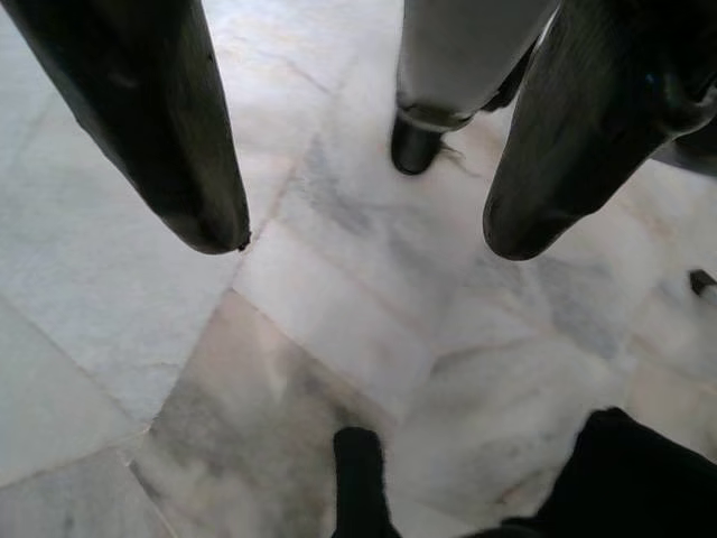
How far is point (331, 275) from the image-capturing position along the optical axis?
0.611 metres

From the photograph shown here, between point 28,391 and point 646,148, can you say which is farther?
point 28,391

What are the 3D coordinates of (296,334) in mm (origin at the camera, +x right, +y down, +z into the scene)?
(-87, 77, 609)

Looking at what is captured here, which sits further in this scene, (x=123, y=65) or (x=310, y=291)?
(x=310, y=291)

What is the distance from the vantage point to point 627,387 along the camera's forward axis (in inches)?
25.57

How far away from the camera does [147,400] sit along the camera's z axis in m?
0.593

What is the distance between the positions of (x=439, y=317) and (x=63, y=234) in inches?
20.42

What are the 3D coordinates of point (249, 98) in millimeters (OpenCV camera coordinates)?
(-148, -240, 591)

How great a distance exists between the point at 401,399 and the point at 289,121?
41.0 cm

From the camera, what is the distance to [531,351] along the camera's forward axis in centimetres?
63.5

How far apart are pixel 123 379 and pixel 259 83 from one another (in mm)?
434

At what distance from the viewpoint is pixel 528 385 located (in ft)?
2.088

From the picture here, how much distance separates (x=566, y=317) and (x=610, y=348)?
3.20 inches

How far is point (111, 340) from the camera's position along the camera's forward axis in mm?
589

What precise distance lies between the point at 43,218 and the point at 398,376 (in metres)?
0.521

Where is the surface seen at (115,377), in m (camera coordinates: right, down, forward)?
(-0.326, 0.132, 0.589)

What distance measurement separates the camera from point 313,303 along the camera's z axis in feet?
2.000

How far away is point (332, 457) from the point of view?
0.614 meters

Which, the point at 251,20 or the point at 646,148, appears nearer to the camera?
the point at 646,148

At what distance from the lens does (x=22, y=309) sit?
22.75 inches

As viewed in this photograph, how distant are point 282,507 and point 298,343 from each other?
228 mm
